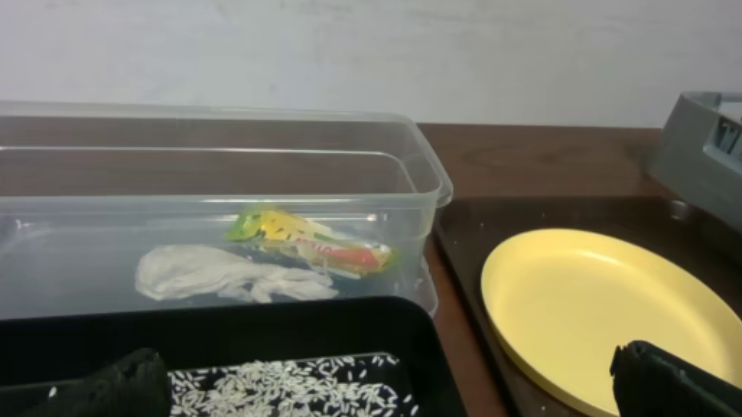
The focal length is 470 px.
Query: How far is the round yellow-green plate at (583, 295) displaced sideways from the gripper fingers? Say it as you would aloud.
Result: fifteen centimetres right
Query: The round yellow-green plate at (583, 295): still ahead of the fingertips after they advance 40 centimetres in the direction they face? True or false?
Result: false
